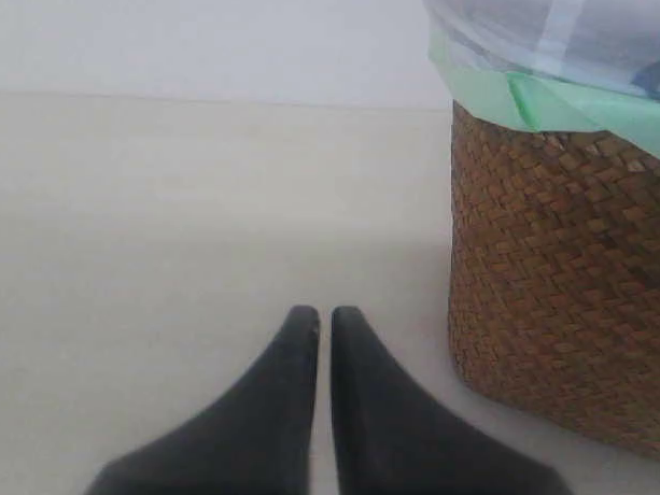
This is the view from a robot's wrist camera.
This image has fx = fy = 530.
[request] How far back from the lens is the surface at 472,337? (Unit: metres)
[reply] 0.297 m
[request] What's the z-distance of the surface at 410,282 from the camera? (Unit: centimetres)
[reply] 40.1 cm
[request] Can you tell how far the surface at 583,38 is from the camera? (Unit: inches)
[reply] 6.3 in
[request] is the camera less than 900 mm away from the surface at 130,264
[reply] Yes
